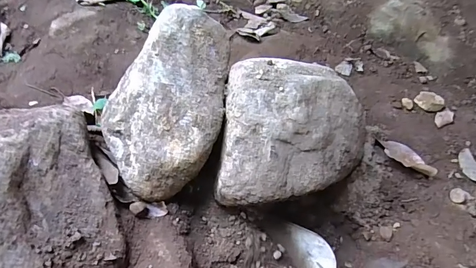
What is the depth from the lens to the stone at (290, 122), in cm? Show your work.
Edges: (224, 131), (365, 131)
Actual size parallel to the image plane ~ 21.4 cm
Size in the image = 365 - 224 = 141 px
Focal length ~ 340 px
Depth = focal length * actual size / size in the image = 340 * 21.4 / 141 = 51.6 cm
